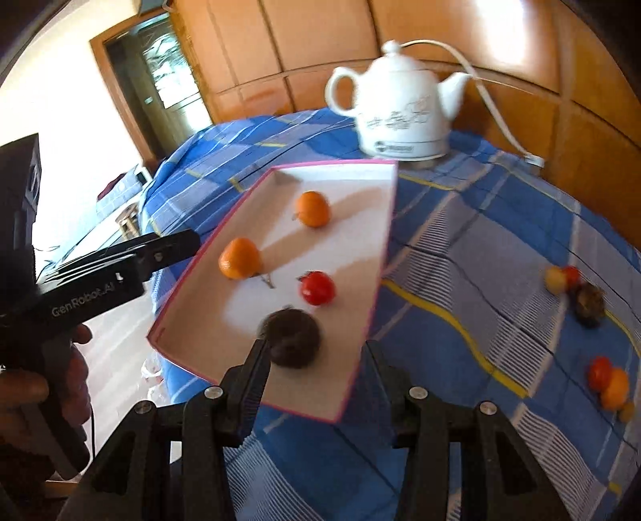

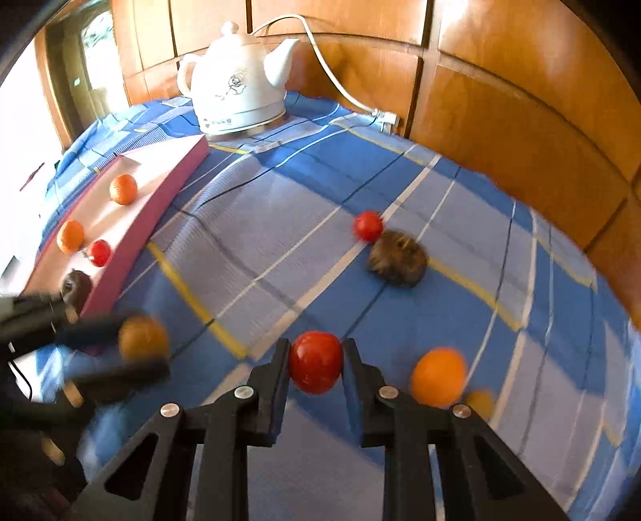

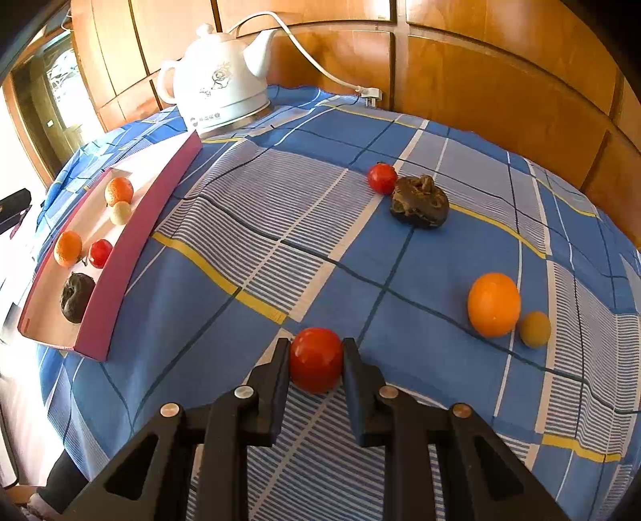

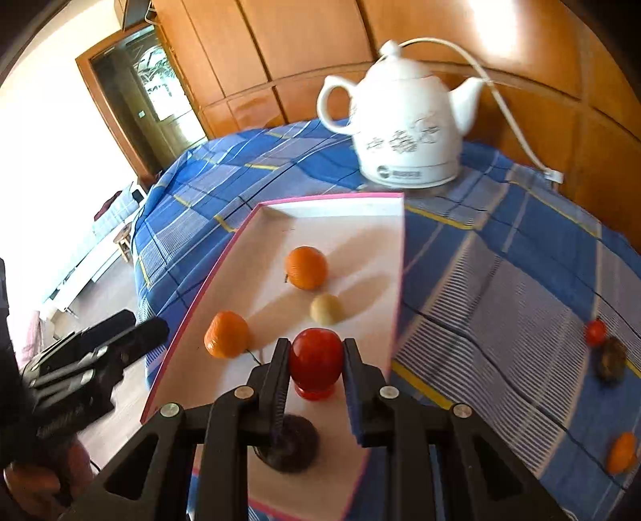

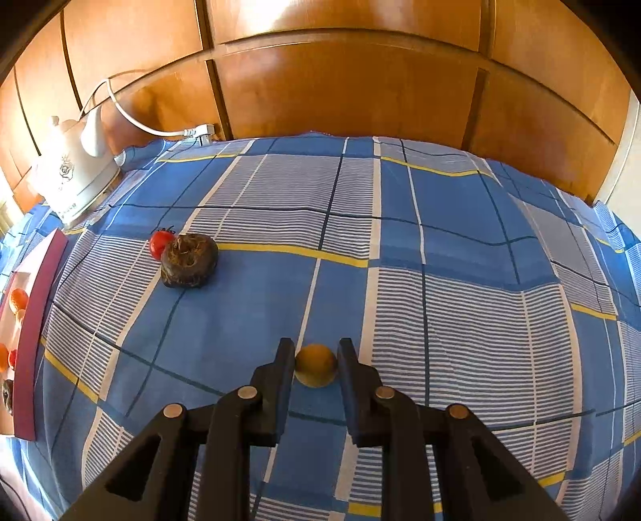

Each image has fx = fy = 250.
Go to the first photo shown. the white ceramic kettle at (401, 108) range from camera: 252 millimeters.
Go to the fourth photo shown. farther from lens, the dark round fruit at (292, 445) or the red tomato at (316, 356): The dark round fruit.
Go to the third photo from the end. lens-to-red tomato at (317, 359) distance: 103 millimeters.
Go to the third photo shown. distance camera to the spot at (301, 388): 110 millimeters.
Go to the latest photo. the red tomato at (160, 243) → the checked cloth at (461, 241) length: 253 millimeters.
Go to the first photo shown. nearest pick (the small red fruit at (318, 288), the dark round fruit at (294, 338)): The dark round fruit.
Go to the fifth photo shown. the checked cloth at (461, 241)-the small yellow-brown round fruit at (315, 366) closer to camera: The small yellow-brown round fruit.
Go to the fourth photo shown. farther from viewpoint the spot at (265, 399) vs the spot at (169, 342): The spot at (169, 342).
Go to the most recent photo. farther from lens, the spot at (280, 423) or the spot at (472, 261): The spot at (472, 261).
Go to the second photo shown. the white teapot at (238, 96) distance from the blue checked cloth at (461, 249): 337 millimeters.
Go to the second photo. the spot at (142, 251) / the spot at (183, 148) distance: 184 millimeters.
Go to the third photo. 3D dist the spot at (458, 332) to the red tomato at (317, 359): 86 millimeters.
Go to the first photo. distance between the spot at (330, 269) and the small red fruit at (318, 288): 42 millimeters.
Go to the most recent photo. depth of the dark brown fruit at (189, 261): 160 millimeters.
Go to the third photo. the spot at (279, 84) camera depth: 394 millimeters.
